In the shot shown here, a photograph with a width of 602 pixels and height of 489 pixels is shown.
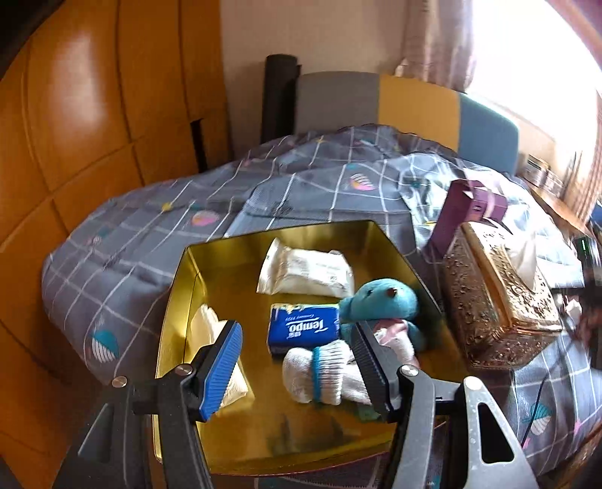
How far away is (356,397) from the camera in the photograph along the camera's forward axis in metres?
0.16

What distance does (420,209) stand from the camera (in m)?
0.46

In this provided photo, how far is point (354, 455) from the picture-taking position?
15.0 centimetres

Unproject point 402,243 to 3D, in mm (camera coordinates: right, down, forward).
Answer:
(176, -31, 353)

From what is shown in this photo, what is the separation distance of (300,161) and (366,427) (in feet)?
2.07

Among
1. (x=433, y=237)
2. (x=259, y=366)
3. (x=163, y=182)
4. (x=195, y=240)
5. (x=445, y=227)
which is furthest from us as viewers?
(x=163, y=182)

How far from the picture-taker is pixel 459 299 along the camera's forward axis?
0.22m

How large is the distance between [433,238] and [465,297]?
0.590ft

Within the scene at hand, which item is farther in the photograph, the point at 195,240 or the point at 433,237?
the point at 195,240

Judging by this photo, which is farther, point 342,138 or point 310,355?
point 342,138

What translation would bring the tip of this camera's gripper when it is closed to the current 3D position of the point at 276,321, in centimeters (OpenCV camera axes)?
(-2.0, 2.6, 10.2)

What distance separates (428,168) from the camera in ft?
1.94

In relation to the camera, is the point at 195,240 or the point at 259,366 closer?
the point at 259,366

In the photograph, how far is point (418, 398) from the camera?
0.173 ft

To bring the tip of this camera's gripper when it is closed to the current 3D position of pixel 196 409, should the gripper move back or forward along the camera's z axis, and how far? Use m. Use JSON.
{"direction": "back", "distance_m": 0.076}

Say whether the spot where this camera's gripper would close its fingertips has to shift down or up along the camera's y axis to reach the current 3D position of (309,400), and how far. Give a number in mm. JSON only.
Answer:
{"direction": "down", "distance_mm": 87}

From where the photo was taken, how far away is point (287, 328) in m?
0.23

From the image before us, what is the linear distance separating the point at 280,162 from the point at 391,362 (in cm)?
62.5

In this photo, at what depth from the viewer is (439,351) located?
193mm

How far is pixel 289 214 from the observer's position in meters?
0.44

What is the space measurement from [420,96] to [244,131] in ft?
3.45

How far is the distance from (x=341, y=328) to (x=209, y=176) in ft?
1.91

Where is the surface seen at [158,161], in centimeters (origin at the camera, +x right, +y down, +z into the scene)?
(-59.5, -44.1, 80.9)

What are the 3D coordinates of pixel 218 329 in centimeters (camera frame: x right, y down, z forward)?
(-8.1, 7.0, 22.6)

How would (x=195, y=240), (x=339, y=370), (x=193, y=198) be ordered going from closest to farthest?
(x=339, y=370), (x=195, y=240), (x=193, y=198)

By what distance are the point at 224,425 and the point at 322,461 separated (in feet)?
0.32

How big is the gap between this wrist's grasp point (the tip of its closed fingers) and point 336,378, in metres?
0.07
